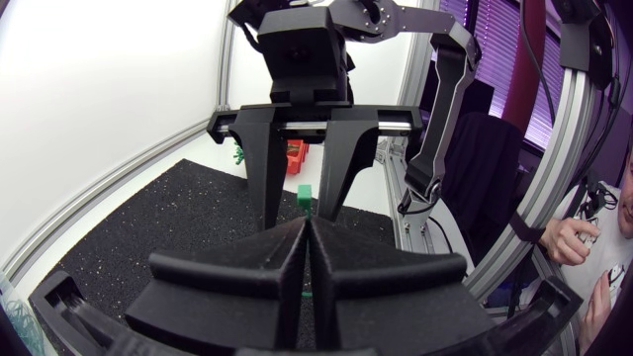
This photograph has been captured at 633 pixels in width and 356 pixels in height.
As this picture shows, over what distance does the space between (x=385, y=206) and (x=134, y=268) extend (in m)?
0.58

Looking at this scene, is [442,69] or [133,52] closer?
[442,69]

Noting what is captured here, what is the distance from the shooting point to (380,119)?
0.15 metres

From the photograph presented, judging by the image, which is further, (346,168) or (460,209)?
(460,209)

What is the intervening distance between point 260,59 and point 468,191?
3.755 ft

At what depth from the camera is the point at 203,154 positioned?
0.66 m

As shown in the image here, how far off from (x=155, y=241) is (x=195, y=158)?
1.131 ft

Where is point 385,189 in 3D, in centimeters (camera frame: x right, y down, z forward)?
(23.3, 8.4, 63.8)

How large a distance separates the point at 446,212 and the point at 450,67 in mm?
430

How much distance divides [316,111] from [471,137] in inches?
39.06

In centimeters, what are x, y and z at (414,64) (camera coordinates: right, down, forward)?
(37.2, -33.4, 66.0)

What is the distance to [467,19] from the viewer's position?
159.9 cm

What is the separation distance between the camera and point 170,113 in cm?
63.5

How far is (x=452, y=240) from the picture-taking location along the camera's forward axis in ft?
1.49

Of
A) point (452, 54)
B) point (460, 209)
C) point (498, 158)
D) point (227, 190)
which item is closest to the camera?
point (452, 54)

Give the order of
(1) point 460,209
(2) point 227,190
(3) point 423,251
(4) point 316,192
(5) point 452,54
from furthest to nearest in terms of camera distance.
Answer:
(1) point 460,209 → (4) point 316,192 → (2) point 227,190 → (3) point 423,251 → (5) point 452,54

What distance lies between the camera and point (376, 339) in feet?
0.09

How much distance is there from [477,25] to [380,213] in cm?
271.4

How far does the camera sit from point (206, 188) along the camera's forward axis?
0.49 meters

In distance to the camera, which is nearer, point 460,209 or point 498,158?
point 498,158

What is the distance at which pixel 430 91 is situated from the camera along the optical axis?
5.066ft

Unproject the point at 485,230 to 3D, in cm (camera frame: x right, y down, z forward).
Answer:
(105.6, 41.3, 97.4)

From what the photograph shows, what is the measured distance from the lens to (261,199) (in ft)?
0.41
